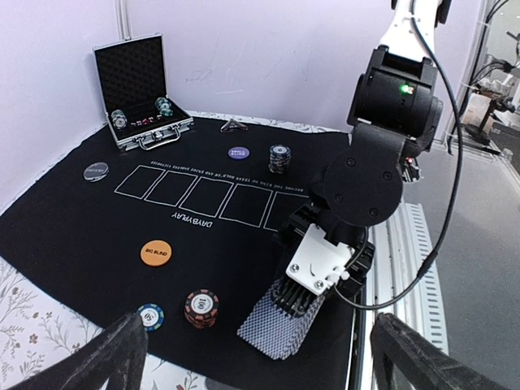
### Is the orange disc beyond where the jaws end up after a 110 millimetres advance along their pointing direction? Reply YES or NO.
YES.

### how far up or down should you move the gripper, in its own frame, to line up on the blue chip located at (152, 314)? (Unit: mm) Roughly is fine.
193 down

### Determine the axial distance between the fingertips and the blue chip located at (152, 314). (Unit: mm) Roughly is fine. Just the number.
155

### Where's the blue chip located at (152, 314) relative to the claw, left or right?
left

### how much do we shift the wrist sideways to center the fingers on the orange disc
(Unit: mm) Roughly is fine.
155 to the left

